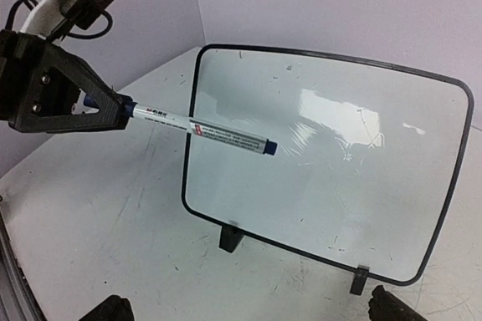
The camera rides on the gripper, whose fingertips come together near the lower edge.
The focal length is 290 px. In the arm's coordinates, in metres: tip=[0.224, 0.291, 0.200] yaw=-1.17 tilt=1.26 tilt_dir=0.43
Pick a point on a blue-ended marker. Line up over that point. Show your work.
Blue-ended marker: at (151, 114)
Where the gripper would land: below the picture
Offset right in the picture ~ -0.065 m
Offset up in the picture ~ 0.125 m
Picture right, in the arm's axes = (cos(yaw), sin(yaw)) = (cos(-1.17), sin(-1.17)) = (0.390, -0.921)
Picture up, in the arm's axes = (-sin(yaw), cos(yaw)) = (0.921, 0.390)
Move = offset right * picture right + offset up * picture up = -0.065 * (0.390, -0.921) + 0.125 * (0.921, 0.390) = (0.090, 0.109) m
Goal = tip + move = (0.224, 0.291) + (0.090, 0.109) = (0.314, 0.400) m
Distance to move = sqrt(0.090**2 + 0.109**2) = 0.141 m
Lined up already (within 0.02 m)? 0.141 >= 0.02, so no
